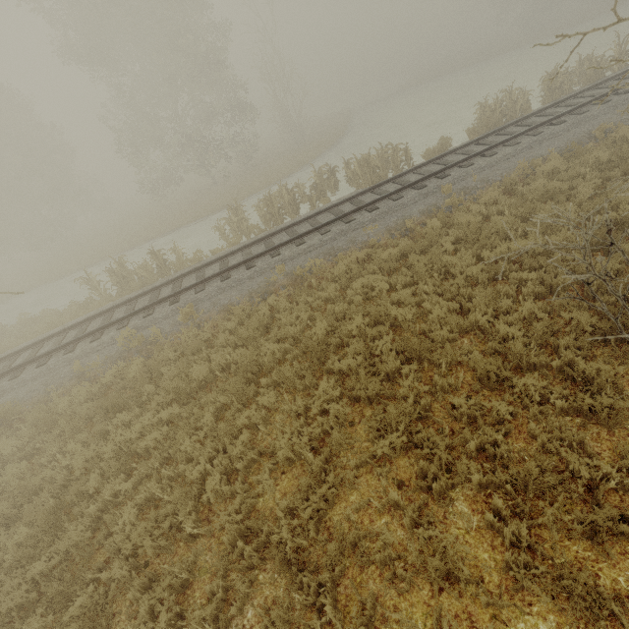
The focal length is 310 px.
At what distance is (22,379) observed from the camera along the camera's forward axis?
10.6 metres

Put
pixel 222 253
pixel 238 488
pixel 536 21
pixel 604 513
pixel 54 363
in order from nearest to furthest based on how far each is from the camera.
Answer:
pixel 604 513 → pixel 238 488 → pixel 54 363 → pixel 222 253 → pixel 536 21

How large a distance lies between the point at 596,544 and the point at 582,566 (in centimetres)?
28

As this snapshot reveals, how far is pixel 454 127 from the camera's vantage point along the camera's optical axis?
67.6ft

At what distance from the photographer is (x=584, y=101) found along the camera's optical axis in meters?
12.3

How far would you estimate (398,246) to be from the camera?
9.57 meters

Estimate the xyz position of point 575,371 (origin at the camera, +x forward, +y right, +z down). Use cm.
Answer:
(483, 401, 87)

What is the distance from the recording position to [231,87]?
86.9 feet

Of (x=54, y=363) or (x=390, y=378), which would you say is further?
(x=54, y=363)

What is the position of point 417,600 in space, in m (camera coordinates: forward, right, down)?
(3.65, 1.19, 3.32)

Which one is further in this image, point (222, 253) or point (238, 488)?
point (222, 253)

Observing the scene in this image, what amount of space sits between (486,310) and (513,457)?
3005mm

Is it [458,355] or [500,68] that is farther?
[500,68]

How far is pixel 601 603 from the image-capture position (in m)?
2.94

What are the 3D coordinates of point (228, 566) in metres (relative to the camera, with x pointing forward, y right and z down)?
(4.30, -1.18, 3.45)

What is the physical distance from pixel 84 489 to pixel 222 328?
15.8 ft

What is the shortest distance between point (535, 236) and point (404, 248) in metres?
3.14

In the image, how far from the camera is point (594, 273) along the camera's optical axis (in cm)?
386

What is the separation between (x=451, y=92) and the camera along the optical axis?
104 feet

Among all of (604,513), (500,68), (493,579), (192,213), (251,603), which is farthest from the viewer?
(500,68)

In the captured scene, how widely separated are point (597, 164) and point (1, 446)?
17961 millimetres

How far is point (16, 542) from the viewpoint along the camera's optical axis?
556 cm
